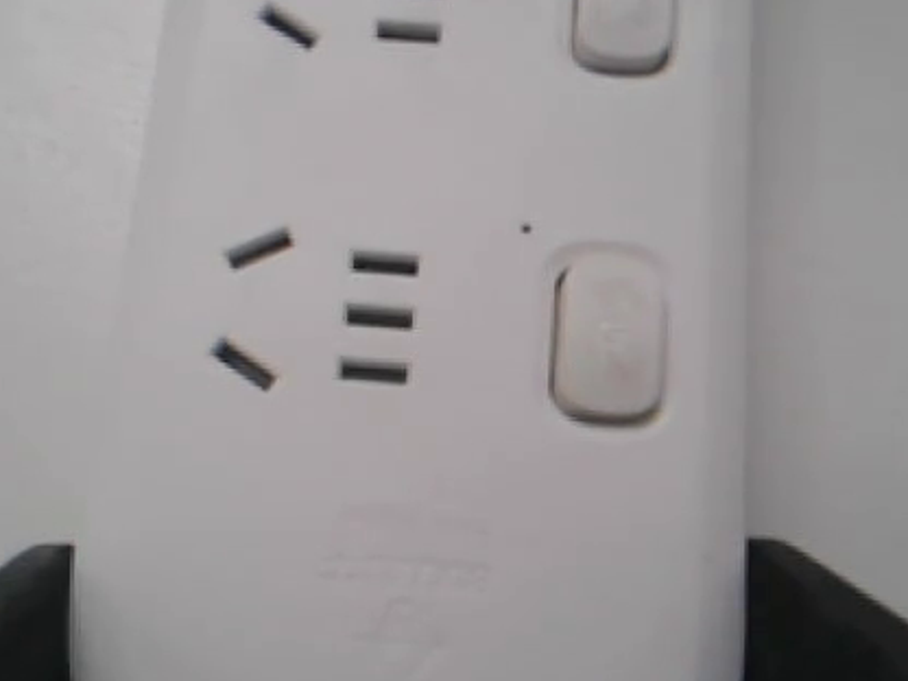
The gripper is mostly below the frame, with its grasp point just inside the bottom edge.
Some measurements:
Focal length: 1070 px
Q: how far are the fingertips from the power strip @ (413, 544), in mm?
18 millimetres.

